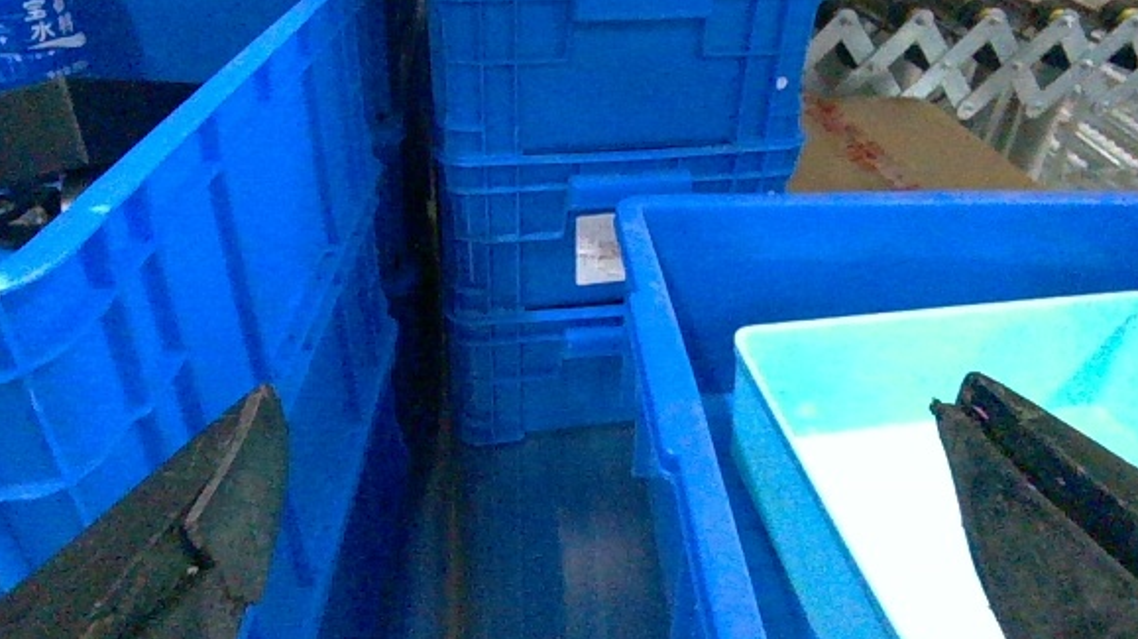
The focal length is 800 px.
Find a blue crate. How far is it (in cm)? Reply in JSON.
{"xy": [561, 52], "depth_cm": 60.8}
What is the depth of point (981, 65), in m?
1.200
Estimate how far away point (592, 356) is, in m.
0.754
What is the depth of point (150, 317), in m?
0.282
